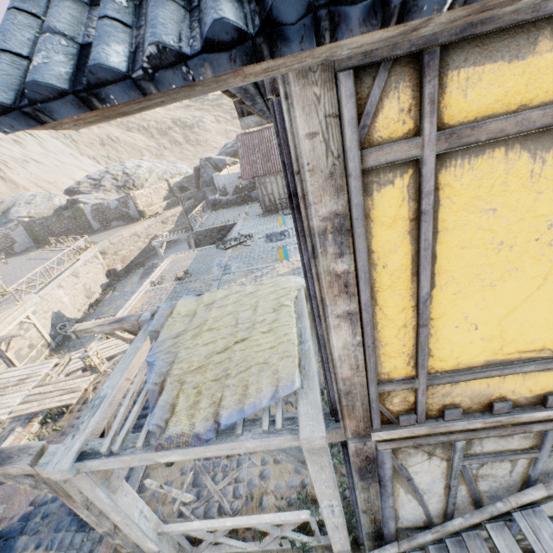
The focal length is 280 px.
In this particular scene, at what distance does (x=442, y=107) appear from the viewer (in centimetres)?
137

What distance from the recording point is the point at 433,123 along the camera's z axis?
137cm

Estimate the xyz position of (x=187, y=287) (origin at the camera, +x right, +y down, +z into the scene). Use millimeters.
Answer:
(-4312, 526, 13461)

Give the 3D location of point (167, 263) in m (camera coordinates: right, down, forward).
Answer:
(-6.74, -0.83, 17.05)

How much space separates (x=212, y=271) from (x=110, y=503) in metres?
11.6

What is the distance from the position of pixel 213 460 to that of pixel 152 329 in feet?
10.3

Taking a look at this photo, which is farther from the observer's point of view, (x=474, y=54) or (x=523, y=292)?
(x=523, y=292)

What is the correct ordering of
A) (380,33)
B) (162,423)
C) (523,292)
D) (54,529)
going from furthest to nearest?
(54,529) > (162,423) > (523,292) > (380,33)

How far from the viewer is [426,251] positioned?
1692 mm

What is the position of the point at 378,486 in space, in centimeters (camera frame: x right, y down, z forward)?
(108, 221, 291)

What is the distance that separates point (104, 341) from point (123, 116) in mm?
11343

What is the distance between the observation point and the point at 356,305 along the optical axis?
192 centimetres

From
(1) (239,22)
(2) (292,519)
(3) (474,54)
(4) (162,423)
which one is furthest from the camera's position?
(2) (292,519)

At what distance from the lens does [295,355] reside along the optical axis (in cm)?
351

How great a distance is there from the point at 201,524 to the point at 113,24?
5.46 metres

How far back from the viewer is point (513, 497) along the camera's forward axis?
2854 mm

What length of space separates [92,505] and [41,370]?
7977mm

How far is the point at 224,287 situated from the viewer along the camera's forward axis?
12594mm

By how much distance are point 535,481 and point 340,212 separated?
3557mm

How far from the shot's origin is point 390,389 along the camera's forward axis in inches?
89.1

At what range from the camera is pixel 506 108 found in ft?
4.50

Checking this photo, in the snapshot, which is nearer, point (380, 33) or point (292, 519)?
point (380, 33)

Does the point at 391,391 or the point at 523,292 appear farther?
the point at 391,391
